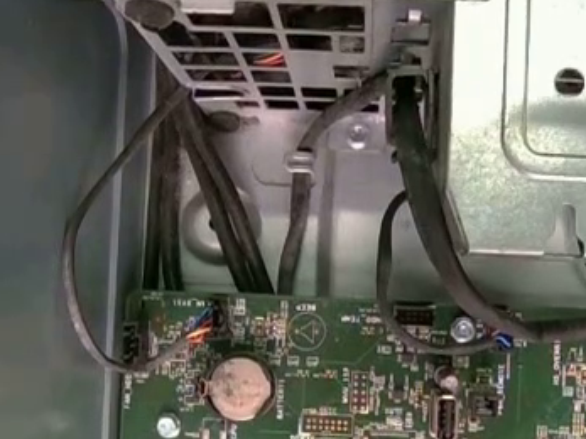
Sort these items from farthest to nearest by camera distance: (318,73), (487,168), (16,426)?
(318,73) > (16,426) > (487,168)

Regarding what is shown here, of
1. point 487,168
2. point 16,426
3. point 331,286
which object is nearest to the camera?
point 487,168

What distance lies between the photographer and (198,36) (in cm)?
17.5

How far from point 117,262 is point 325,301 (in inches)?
2.67

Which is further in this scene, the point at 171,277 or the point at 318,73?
the point at 171,277

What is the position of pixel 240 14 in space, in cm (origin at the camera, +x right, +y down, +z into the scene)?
(-1.2, -4.6, 16.0)

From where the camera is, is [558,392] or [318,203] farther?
[318,203]

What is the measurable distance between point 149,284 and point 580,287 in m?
0.15

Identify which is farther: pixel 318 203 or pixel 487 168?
pixel 318 203

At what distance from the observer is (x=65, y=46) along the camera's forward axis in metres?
0.19

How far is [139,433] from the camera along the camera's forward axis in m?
0.22

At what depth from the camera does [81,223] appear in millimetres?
196

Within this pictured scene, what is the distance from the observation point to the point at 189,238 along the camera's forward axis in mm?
240

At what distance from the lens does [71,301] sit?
18.4 cm

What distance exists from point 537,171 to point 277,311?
10.8cm

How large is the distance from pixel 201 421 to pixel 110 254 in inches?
2.42

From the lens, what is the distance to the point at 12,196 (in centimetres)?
16.2

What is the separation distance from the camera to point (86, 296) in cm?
19.9

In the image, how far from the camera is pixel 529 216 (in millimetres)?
133

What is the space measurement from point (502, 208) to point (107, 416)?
0.14 metres

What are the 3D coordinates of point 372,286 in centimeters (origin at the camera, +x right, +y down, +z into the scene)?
(2.7, 2.3, 22.9)

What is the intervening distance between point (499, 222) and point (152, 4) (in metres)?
0.09

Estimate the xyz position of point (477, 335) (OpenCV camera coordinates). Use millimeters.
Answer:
(59, 37, 209)
